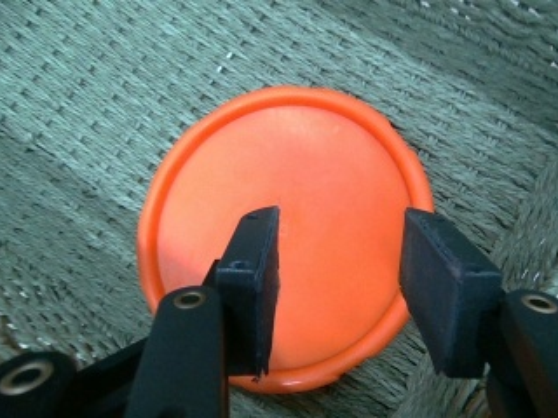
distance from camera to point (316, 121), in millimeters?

199

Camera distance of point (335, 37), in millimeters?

224

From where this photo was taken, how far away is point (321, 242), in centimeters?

18.8

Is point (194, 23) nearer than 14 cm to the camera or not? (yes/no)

No.

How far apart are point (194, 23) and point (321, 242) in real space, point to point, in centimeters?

16.1

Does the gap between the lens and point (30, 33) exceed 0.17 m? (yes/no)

Yes.

